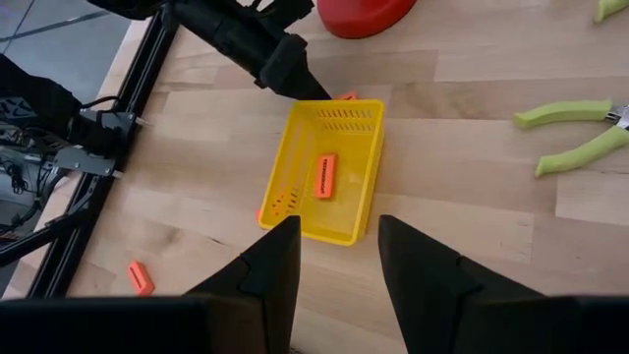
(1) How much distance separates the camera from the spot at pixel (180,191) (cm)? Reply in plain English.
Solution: Somewhere near 50.1 centimeters.
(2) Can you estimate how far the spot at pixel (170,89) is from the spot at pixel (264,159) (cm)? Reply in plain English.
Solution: 29.3 centimeters
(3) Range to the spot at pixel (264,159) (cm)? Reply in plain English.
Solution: Close to 44.8 centimeters.
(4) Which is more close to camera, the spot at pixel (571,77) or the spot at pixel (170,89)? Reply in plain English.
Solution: I'd say the spot at pixel (571,77).
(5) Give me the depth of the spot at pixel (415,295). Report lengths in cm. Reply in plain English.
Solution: Looks like 7.8 centimeters.
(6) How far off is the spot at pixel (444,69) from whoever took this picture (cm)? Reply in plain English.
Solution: It's 37.4 centimeters away.
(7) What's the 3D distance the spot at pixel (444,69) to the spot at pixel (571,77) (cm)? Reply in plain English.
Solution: It's about 12.1 centimeters.
